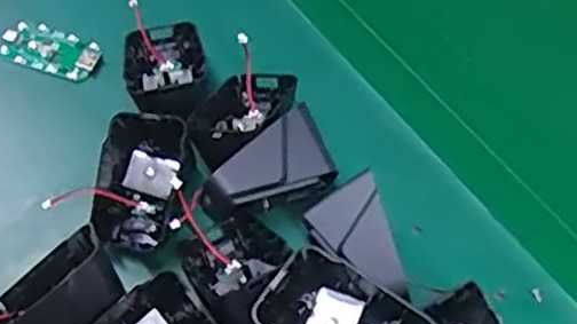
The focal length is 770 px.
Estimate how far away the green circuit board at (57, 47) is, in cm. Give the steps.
Edges: (2, 34), (97, 67)
Actual size ≈ 6.2 cm
Size in the image = √((97 − 2)² + (67 − 34)²) = 101 px
Distance = focal length × actual size ÷ size in the image = 770 × 6.2 ÷ 101 = 47.3 cm
